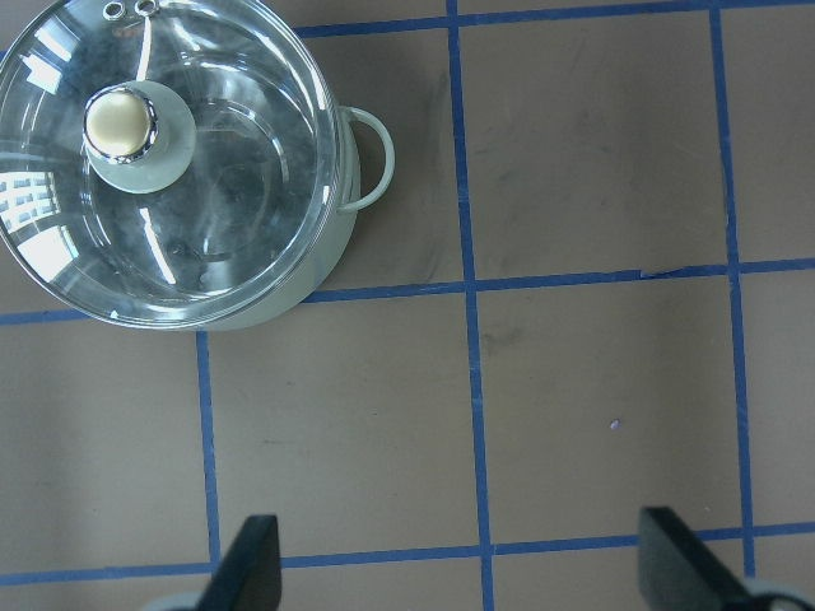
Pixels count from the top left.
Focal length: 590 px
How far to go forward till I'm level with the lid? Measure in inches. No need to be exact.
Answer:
8 inches
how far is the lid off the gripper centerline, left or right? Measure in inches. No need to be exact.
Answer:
Left 6 inches
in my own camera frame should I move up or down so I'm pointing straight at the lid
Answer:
Up
